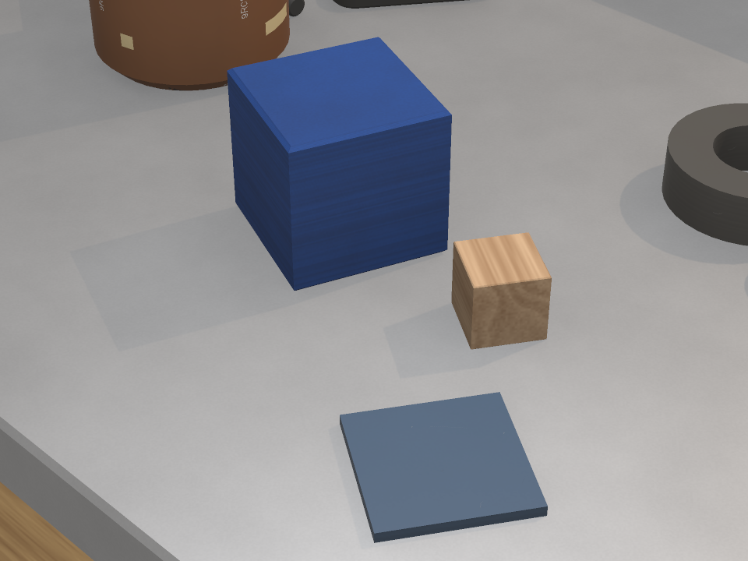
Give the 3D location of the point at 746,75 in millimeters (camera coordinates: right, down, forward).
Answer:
(147, -81, 623)

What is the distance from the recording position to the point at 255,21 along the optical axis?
1.978ft

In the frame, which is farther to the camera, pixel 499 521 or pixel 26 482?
pixel 26 482

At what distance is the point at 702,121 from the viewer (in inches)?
21.99

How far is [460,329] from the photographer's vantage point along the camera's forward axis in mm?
495

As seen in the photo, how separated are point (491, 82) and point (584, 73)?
0.126 ft

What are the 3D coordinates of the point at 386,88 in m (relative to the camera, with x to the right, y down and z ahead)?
(0.004, -0.062, 0.506)

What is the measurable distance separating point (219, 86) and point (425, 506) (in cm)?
24.3

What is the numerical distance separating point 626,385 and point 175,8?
0.23 meters

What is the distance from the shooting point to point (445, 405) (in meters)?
0.46

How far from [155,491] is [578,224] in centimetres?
18.5

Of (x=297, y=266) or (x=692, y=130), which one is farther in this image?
(x=692, y=130)

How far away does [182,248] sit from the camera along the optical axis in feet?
1.74

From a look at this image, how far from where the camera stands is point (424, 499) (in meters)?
0.43

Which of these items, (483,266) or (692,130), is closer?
(483,266)

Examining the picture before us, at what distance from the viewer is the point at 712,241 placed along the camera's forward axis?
533 millimetres

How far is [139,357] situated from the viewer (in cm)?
48.4
